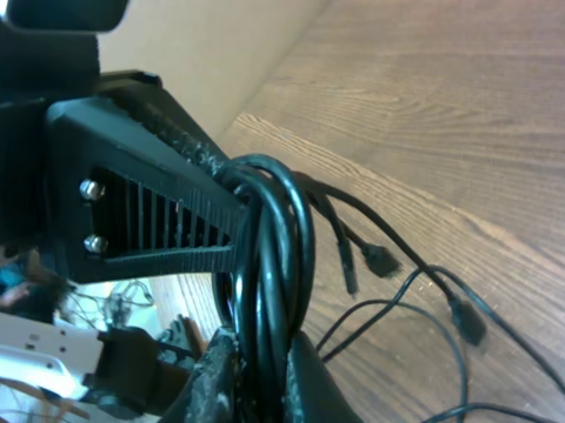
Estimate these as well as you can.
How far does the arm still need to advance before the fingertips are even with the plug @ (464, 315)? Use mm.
204
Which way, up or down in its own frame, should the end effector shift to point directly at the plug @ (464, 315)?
down
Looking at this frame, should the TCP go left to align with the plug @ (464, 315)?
No.
